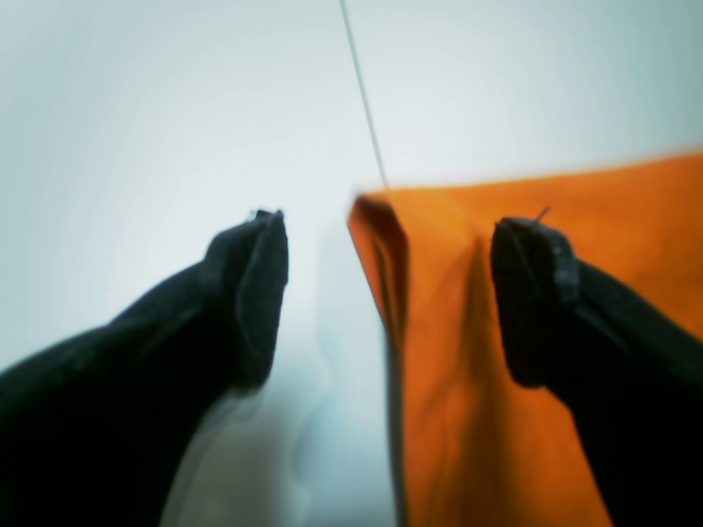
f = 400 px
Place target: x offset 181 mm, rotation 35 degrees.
Distance, the table @ column 101, row 110 to the point at column 370, row 248? A rough figure will do.
roughly 0.09 m
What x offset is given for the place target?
The x offset for the place target is 181 mm.
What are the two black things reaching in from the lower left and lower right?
They are the two fingers of a gripper.
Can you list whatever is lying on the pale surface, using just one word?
Cloth
Which of the point at column 41, row 267 and the point at column 455, row 208 is at the greater distance from the camera?
the point at column 455, row 208
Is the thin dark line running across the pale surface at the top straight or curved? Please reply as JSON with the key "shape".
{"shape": "straight"}
